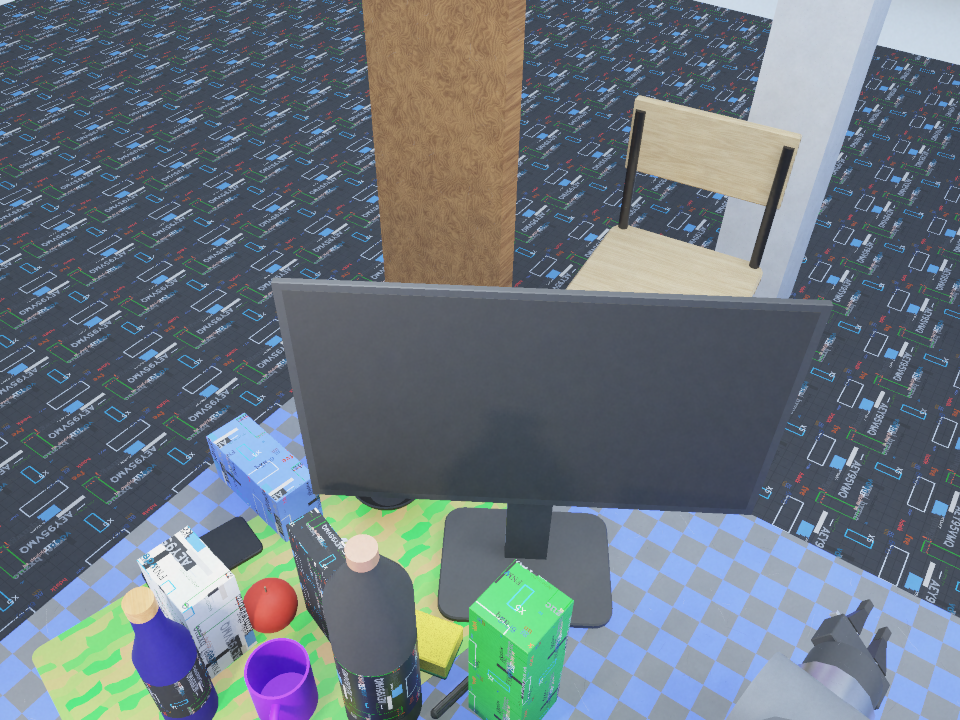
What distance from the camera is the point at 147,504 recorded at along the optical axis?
7.362 ft

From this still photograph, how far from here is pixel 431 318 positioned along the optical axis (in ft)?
2.65

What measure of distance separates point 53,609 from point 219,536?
0.698 feet

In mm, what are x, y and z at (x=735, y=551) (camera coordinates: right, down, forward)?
(342, 256, 1124)

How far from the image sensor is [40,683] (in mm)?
980

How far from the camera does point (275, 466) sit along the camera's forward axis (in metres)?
1.10

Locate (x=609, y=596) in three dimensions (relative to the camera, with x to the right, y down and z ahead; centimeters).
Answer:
(16.3, 29.9, 106.0)

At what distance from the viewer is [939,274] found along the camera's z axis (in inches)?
119.03

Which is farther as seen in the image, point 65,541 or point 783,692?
point 65,541

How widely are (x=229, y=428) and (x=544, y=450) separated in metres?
0.47

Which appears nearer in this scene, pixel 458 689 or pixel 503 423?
pixel 503 423

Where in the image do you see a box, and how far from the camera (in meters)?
(517, 646), 0.788 meters

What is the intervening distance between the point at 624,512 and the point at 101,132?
3.36 meters

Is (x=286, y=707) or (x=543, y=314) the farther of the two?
(x=286, y=707)

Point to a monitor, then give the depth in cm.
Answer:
(541, 412), 89.1 cm

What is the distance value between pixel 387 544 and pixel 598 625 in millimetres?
295

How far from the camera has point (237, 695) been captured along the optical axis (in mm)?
972

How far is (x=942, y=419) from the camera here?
2.51 m

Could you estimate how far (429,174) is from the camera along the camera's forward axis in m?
2.15
